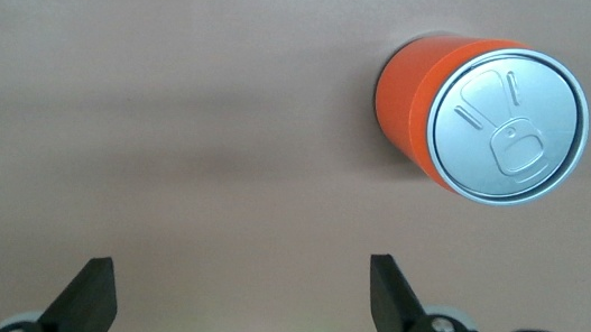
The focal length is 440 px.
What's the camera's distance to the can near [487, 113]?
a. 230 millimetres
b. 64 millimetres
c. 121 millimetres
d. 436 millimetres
d
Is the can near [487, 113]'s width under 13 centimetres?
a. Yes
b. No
b
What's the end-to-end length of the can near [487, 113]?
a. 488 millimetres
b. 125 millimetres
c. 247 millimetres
c
